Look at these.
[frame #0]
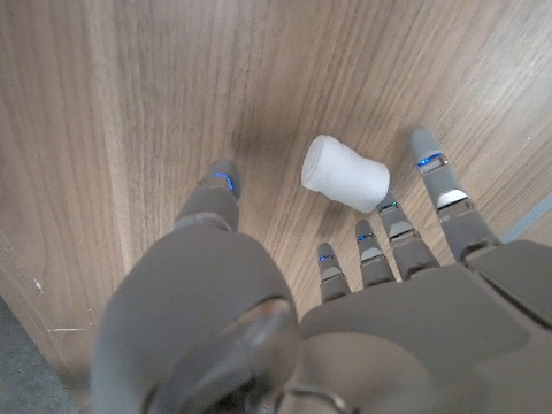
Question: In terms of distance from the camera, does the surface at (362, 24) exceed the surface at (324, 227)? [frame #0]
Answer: No.

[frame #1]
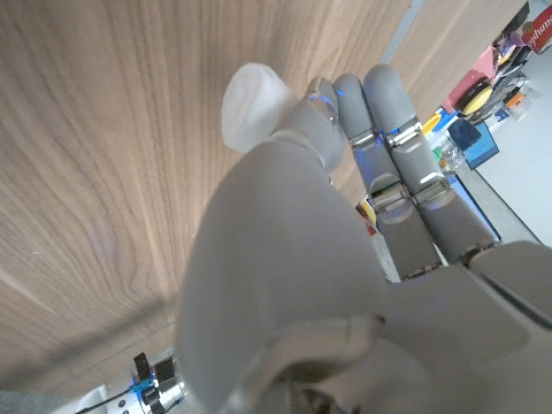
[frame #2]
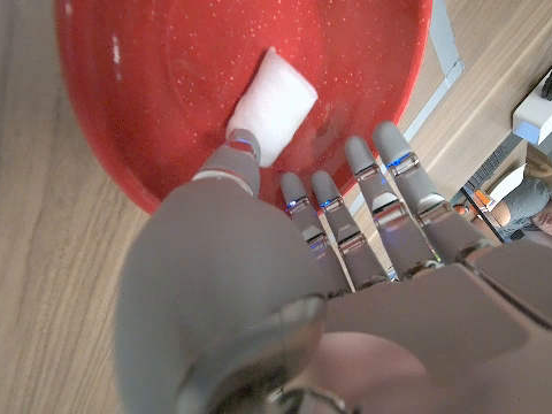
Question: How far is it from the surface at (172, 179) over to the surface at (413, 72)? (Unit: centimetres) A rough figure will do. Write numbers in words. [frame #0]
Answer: Seventeen centimetres.

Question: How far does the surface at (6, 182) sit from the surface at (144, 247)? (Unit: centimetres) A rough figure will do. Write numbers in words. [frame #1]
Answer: Fourteen centimetres.

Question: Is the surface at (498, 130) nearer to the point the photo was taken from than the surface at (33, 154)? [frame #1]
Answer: No.

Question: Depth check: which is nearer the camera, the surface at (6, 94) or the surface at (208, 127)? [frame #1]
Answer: The surface at (6, 94).

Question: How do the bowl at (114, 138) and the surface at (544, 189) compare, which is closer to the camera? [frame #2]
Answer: The bowl at (114, 138).

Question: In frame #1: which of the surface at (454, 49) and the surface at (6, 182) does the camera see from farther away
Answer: The surface at (454, 49).

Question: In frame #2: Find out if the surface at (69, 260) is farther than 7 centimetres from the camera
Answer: Yes.

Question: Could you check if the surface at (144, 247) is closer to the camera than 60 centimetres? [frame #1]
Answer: Yes.

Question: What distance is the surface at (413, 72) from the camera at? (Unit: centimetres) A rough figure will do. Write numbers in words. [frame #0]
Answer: Fourteen centimetres.

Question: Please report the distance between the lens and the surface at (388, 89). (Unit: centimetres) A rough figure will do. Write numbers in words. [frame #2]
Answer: Fifteen centimetres.

